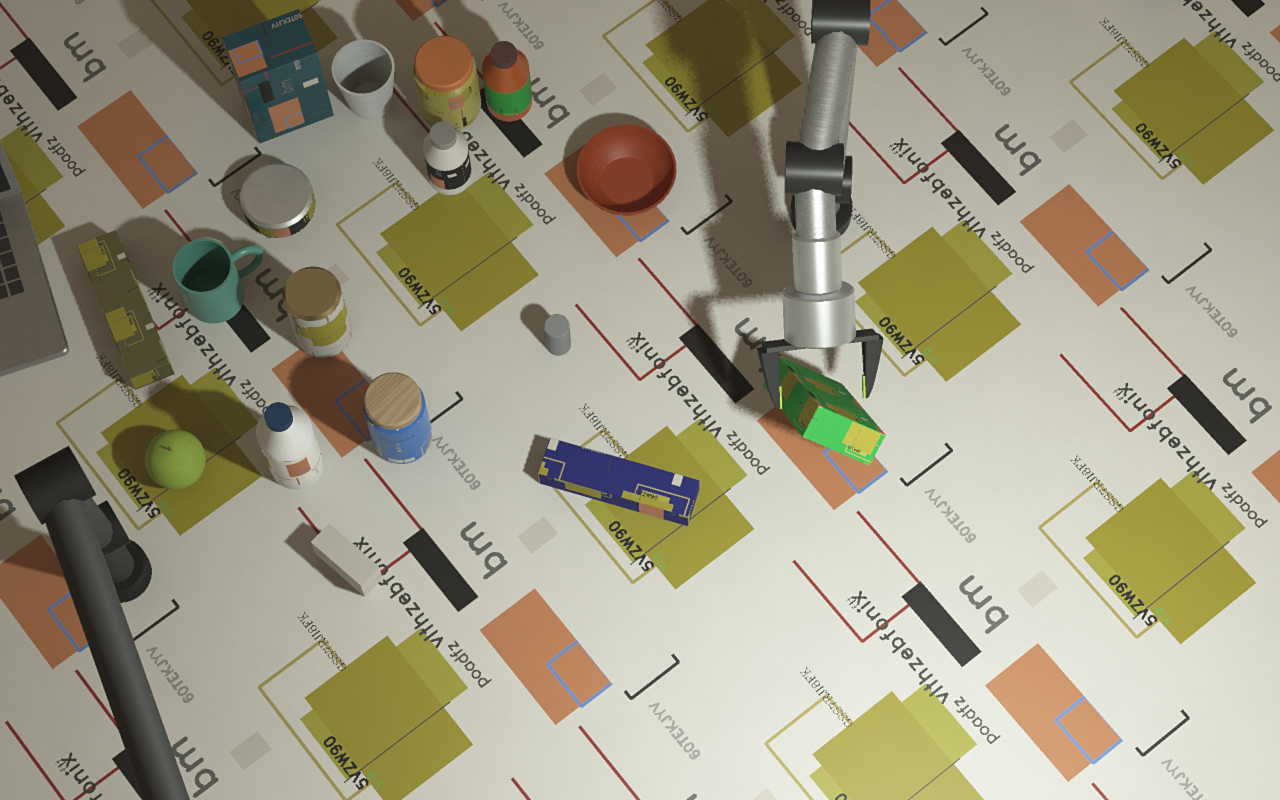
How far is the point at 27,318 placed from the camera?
318.7 centimetres

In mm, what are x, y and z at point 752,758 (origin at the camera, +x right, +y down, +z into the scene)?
(123, 392, 3008)

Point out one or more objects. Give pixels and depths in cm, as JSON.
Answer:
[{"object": "bottle", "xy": [507, 82], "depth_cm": 319.6}, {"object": "cylinder", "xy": [557, 334], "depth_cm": 312.2}]

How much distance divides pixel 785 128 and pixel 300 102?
57.4 cm

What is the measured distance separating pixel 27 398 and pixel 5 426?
41mm

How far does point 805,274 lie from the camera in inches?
113.66

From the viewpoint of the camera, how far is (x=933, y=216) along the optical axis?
3.23 m

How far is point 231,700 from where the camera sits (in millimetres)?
3038

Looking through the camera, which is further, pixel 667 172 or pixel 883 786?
pixel 667 172

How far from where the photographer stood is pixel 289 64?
3.13 metres

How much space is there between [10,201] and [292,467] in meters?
0.51

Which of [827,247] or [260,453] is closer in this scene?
[827,247]

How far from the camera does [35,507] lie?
2.50 m

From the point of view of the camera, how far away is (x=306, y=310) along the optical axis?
3.07 meters

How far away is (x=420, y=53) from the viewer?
318.3cm

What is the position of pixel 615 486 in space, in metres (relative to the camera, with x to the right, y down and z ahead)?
(-0.027, 0.097, 3.080)

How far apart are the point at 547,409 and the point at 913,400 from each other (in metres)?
0.42
